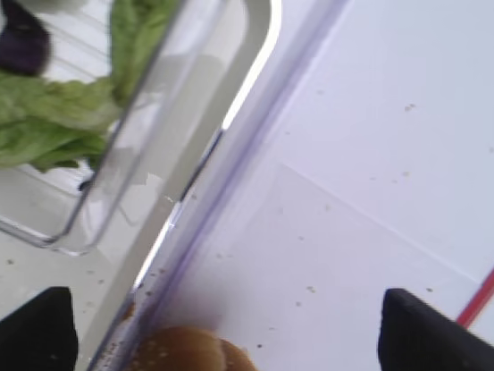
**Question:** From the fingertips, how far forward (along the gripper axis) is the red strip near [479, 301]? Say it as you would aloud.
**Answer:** Twelve centimetres.

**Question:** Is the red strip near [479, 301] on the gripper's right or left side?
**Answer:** Right.

